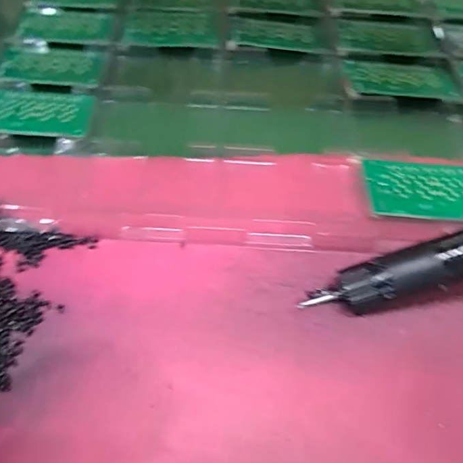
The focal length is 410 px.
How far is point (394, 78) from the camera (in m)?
0.408
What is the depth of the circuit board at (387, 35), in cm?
44.6
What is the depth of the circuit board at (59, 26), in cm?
45.4
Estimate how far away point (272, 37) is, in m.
0.447
